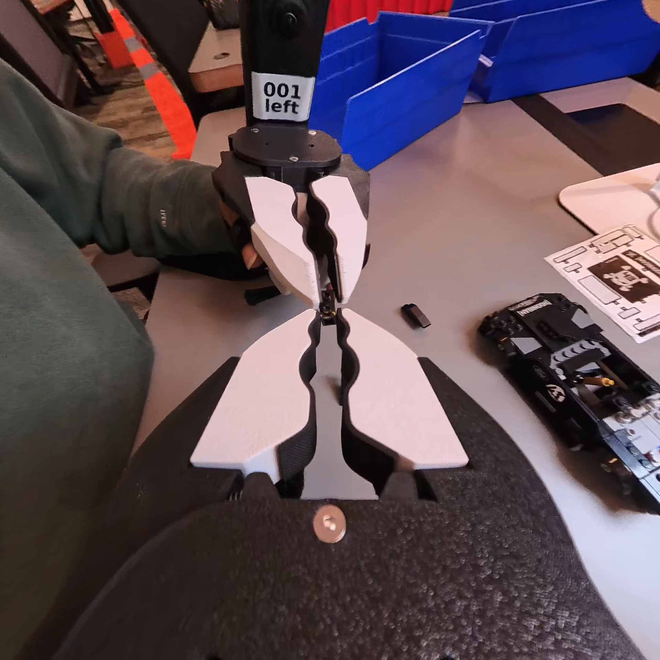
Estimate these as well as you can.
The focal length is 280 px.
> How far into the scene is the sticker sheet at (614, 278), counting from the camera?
25.9cm
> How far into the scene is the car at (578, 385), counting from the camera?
20.3cm
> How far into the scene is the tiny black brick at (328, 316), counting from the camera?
13.8cm
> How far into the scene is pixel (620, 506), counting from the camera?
17.5cm
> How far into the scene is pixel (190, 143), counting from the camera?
179.9cm
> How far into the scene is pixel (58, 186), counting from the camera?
26.7cm
